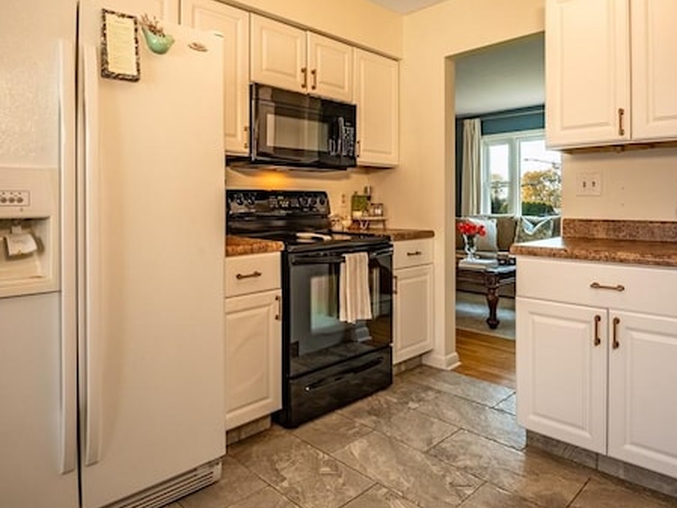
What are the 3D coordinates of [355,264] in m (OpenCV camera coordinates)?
(0.09, 0.05, 2.50)

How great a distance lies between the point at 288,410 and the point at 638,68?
2203mm

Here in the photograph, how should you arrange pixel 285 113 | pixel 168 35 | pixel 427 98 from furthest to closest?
pixel 427 98
pixel 285 113
pixel 168 35

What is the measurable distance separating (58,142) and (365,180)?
231cm

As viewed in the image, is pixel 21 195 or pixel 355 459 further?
pixel 355 459

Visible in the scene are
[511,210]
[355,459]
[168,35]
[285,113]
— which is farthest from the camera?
[511,210]

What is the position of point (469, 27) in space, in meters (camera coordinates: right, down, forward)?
(0.82, -1.42, 2.86)

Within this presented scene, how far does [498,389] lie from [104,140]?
239 cm

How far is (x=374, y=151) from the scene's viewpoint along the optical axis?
10.3ft

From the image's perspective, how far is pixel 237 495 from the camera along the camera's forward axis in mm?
1826

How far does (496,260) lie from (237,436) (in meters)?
3.29

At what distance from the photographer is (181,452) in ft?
5.79

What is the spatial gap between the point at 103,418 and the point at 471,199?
6.00 metres

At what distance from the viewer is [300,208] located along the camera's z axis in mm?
2920

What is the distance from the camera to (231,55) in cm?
241

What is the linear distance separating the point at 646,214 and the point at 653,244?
0.81ft

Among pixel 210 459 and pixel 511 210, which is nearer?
pixel 210 459

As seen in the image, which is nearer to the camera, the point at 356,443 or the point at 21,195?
the point at 21,195

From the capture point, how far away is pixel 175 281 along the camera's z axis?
171 centimetres

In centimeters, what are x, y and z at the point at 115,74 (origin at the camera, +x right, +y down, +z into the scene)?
(-71, -57, 151)

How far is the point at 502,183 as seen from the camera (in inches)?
259

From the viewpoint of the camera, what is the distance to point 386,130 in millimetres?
3224

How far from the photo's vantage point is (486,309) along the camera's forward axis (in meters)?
4.83
